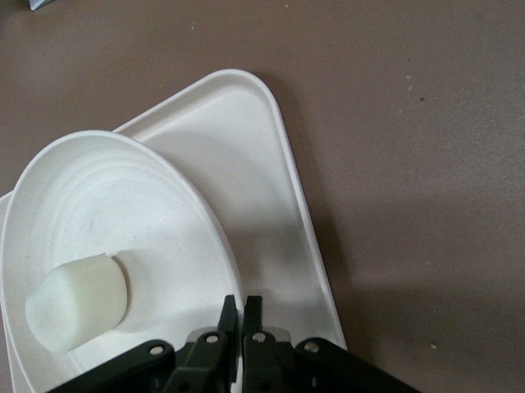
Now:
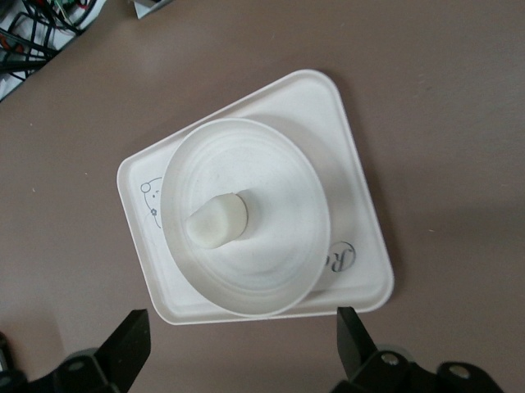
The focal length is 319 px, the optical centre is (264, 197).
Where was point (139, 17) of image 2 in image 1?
[34, 8]
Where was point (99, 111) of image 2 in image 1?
out of view
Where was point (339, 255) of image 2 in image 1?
hidden
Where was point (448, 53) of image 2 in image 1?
[453, 43]
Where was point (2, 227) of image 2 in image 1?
out of view
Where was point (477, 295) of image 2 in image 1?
out of view
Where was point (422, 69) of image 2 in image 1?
[411, 69]
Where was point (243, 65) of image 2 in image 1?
[153, 69]
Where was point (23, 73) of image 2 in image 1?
out of view
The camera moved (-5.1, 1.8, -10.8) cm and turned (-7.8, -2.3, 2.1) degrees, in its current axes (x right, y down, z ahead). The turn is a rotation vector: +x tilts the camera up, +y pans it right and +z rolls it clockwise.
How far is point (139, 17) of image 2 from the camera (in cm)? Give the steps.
Match in image 1: (34, 8)
Lens distortion: small
With the camera's turn undone = (34, 8) rotated by (7.8, 2.3, -2.1) degrees = (25, -40)
Shift in x = 25 - 139 = -114 px
Pixels from centre = 25 - 264 = -239 px
Depth = (focal length · move right - pixels from centre · move ahead) / shift = (319 · (-5.1) - (-239) · (-10.8)) / (-114) = (-1626.9 - 2581.2) / (-114) = -4208.1 / (-114) = 36.9 cm
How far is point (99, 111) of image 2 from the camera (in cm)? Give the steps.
Match in image 1: out of view, so can't triangulate
Depth by eye ≈ 42.9 cm
